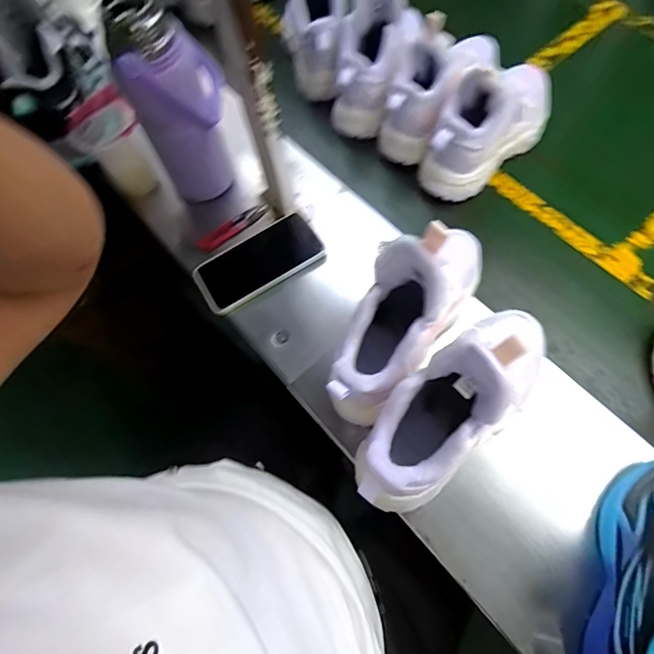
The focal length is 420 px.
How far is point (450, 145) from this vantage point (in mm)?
509

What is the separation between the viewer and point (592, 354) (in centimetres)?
49.2

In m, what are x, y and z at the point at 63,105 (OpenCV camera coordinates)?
(-0.373, -0.314, 0.594)

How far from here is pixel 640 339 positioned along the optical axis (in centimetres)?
49.1

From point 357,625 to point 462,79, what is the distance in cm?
57.1

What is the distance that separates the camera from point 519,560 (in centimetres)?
40.2

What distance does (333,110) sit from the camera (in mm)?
643

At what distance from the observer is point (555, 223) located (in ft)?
1.84

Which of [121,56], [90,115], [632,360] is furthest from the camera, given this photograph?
[90,115]

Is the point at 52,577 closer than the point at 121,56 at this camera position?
Yes

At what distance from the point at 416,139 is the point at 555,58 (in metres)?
0.34

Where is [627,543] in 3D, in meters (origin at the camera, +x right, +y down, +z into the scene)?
(0.261, 0.188, 0.363)

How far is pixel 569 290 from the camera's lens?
1.717 feet

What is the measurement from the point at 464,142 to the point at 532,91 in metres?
0.17

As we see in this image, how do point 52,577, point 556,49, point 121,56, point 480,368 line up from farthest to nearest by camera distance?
point 556,49, point 121,56, point 480,368, point 52,577

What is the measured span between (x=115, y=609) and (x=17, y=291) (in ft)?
0.46

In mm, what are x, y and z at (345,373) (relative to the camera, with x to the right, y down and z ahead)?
(16, 41, 369)

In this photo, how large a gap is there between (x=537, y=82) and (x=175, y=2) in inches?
26.98

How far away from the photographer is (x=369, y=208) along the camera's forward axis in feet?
2.00

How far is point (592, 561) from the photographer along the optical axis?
392 mm

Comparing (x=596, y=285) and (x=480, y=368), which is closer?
(x=480, y=368)

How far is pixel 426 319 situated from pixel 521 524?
0.23 meters
